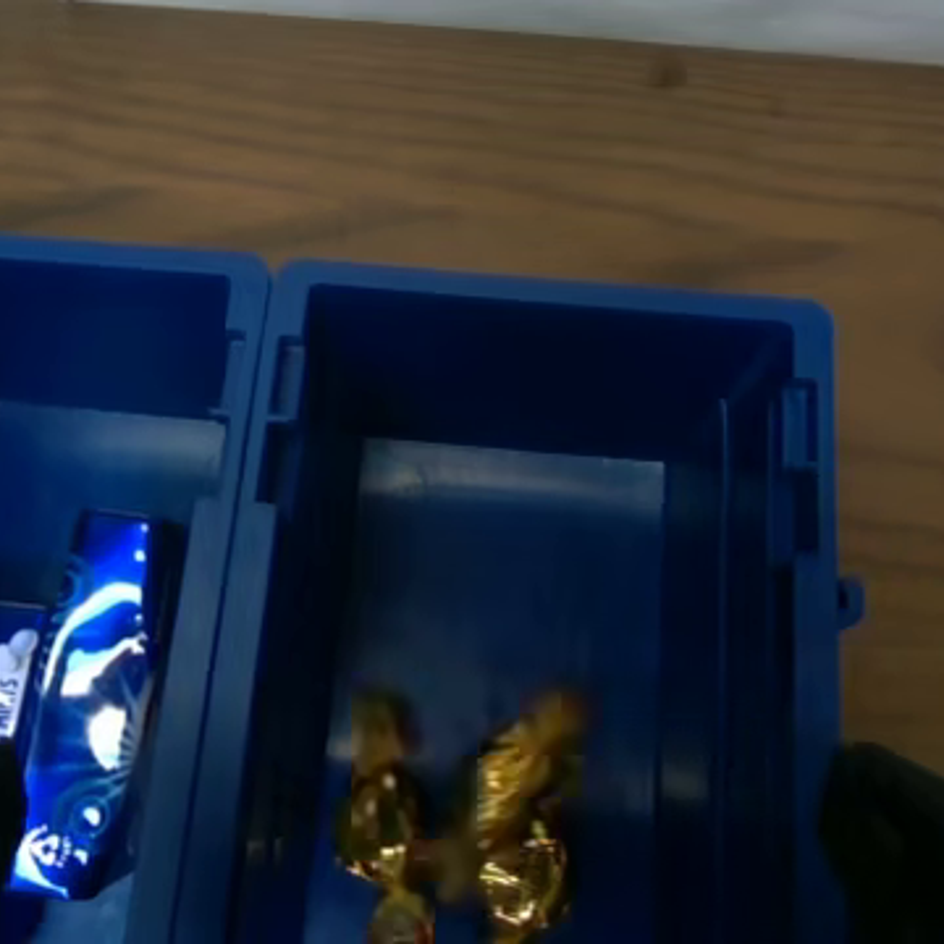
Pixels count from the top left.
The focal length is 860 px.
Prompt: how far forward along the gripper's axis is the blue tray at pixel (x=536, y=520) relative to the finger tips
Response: 0.117 meters

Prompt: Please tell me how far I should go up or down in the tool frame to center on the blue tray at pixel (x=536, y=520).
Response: 0.040 meters down

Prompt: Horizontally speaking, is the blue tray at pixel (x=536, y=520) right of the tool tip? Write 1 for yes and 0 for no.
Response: 1

